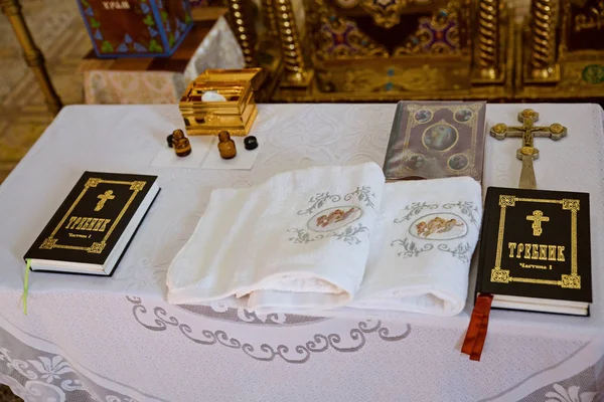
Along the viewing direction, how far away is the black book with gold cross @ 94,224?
1.51 meters.
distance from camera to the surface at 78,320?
1.49 meters.
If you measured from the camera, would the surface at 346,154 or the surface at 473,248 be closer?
The surface at 473,248.
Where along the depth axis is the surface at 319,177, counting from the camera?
1.48 meters.
